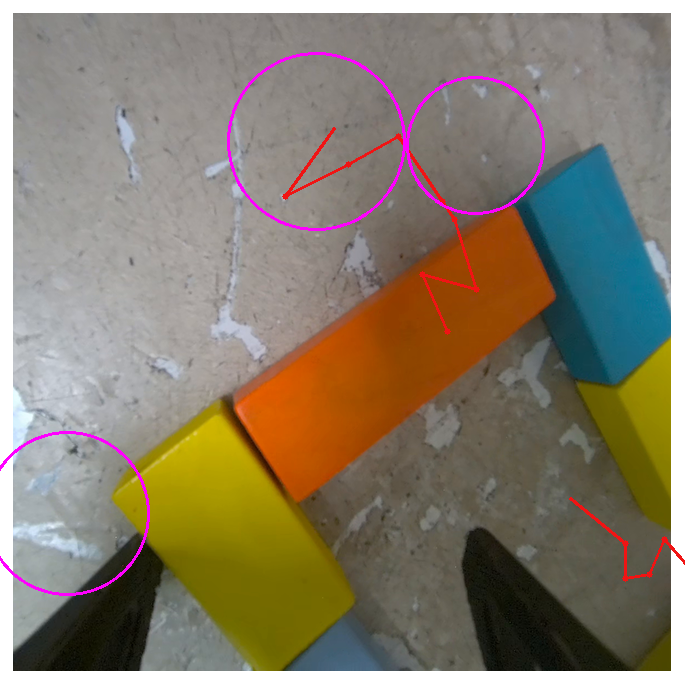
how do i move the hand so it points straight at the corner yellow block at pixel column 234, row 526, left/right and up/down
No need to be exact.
2cm to the left / 1cm up
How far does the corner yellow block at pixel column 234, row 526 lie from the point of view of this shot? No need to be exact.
approximately 9cm
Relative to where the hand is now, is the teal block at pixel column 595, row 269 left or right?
right
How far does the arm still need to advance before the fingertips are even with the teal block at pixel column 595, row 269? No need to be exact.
approximately 4cm
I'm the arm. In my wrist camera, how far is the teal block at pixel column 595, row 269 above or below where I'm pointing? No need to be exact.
6cm up
